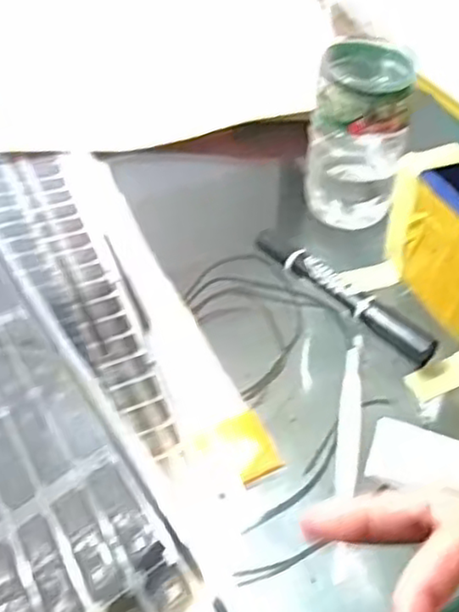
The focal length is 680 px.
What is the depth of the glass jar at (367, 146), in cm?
46.4
